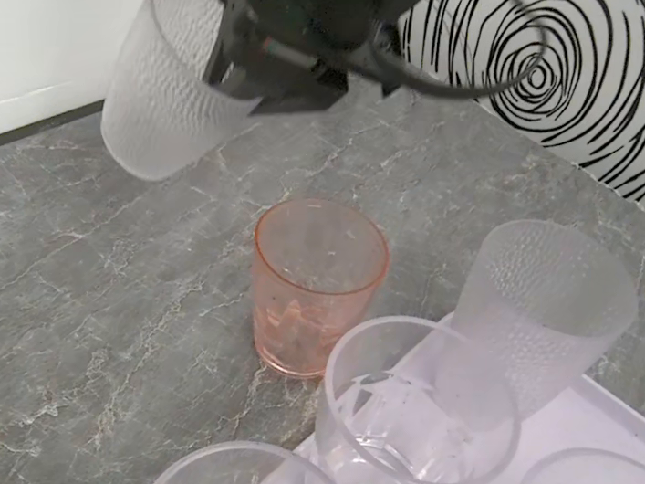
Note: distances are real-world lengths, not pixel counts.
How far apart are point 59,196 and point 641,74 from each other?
0.505 meters

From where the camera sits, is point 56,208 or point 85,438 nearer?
point 85,438

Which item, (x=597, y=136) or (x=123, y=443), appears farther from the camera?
(x=597, y=136)

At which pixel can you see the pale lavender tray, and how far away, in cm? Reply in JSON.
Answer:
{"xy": [632, 422], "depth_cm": 38.6}

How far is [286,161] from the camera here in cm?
52.6

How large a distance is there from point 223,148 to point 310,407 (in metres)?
0.245

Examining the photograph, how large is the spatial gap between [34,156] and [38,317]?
15.6 centimetres

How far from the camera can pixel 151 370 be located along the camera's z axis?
350 millimetres

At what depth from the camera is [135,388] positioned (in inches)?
13.29

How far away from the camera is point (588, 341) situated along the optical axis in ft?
0.963

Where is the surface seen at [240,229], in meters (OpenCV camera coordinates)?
(-0.063, -0.006, 0.455)

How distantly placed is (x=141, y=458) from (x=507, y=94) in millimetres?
543

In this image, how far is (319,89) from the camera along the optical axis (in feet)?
1.072

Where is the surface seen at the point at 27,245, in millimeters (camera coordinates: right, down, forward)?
(-200, 2, 400)

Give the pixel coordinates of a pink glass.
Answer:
[315,299]

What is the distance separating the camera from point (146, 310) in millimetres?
381

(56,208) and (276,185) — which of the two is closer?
(56,208)

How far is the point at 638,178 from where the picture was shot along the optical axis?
0.637 meters

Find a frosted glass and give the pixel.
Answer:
(543,317)

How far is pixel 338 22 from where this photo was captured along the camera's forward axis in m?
0.298
